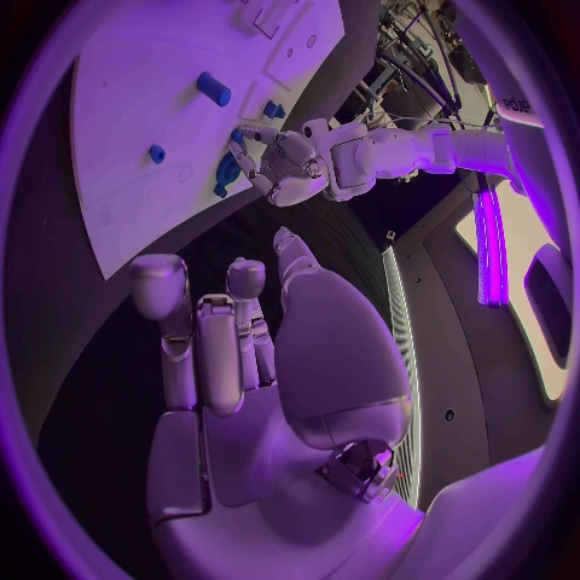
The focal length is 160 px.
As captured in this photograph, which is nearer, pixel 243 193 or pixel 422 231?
pixel 243 193

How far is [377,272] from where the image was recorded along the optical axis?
2.308m

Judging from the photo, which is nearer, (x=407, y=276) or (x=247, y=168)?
(x=247, y=168)

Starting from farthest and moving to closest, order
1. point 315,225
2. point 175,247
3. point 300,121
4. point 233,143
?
point 315,225
point 300,121
point 175,247
point 233,143

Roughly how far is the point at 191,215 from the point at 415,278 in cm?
285.0

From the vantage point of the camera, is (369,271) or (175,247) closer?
(175,247)

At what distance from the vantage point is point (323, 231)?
1587 millimetres

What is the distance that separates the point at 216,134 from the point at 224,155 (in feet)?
0.165

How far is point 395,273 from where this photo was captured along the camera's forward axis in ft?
8.044

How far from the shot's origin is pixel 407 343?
5.616 ft

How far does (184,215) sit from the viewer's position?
0.816ft

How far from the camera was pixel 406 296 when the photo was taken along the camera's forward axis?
2059 mm

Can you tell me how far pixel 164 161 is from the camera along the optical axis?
13.7 cm

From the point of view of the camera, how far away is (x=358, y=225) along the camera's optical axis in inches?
98.41

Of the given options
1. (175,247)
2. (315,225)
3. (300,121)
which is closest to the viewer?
(175,247)

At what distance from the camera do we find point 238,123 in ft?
0.656

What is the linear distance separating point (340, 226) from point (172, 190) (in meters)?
2.019

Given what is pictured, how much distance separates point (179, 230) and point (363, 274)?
1.976 meters

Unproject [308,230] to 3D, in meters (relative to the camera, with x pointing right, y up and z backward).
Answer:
(0.212, 0.427, -1.420)

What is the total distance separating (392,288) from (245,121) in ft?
9.343

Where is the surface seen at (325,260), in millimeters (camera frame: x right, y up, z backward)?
(359, 206, -1409)

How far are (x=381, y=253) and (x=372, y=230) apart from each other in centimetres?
44.0

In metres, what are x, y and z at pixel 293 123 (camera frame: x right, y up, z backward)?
(0.021, 0.356, -0.350)
